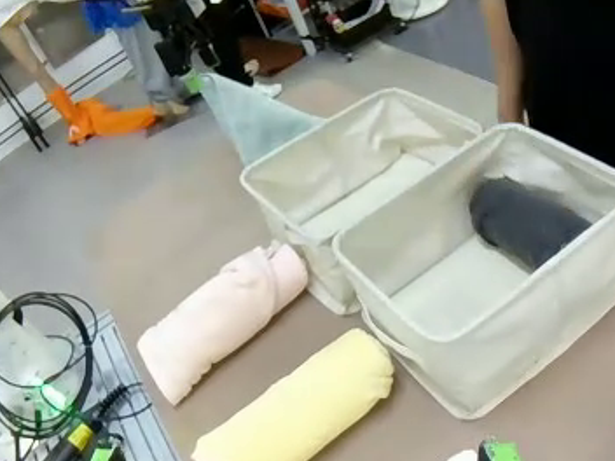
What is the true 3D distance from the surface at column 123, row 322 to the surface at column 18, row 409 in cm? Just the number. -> 28.2
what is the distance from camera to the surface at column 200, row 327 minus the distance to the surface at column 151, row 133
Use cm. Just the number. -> -278.8
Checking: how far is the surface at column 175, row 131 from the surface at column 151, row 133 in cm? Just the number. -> 21.1
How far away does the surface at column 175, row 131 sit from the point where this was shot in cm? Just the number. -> 344.3
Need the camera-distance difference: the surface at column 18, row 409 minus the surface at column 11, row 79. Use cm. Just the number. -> -303.7
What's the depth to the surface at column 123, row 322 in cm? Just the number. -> 95.4
